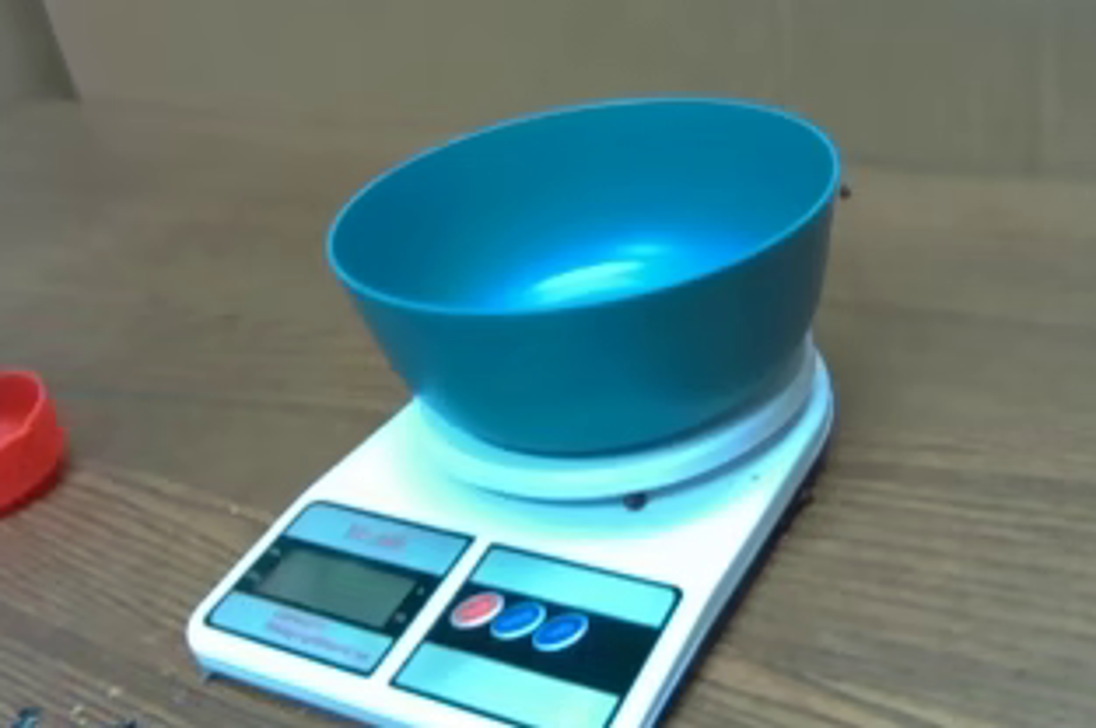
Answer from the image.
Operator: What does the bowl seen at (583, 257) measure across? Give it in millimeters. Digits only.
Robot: 140
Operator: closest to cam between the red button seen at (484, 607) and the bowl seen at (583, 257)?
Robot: red button
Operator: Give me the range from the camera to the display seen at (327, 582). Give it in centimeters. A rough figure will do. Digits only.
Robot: 35
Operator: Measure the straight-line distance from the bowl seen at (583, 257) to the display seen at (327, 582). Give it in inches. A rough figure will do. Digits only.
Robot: 7
